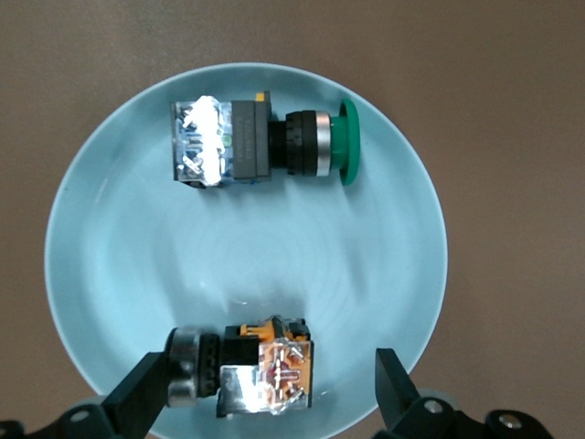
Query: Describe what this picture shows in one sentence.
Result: Two push-button-style switches, one with a green head and one with orange parts, lie on a light-blue plate on a brown surface, with black gripper fingers at the bottom edge.
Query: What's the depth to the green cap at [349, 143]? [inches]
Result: roughly 5.8 in
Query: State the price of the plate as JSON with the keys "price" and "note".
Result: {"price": null, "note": "The price can't be told from the photo."}
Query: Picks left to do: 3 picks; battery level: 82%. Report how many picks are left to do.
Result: 3 picks
